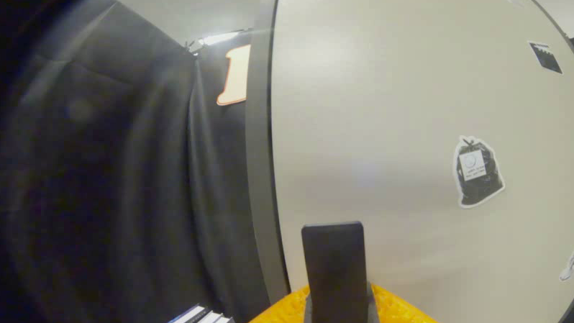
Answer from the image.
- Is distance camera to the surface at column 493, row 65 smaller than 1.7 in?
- No.
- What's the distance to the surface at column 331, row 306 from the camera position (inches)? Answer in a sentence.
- Measured from the camera, the surface at column 331, row 306 is 3.7 in away.
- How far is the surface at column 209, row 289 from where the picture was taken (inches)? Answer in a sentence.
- The z-distance from the camera to the surface at column 209, row 289 is 26.0 in.
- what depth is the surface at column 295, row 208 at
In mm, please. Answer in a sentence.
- Along the camera's viewing axis, the surface at column 295, row 208 is 131 mm out.
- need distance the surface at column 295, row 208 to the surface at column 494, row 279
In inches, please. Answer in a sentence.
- distance from the surface at column 295, row 208 to the surface at column 494, row 279 is roughly 6.1 in
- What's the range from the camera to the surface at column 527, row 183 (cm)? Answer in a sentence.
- The surface at column 527, row 183 appears at a camera distance of 9.6 cm.
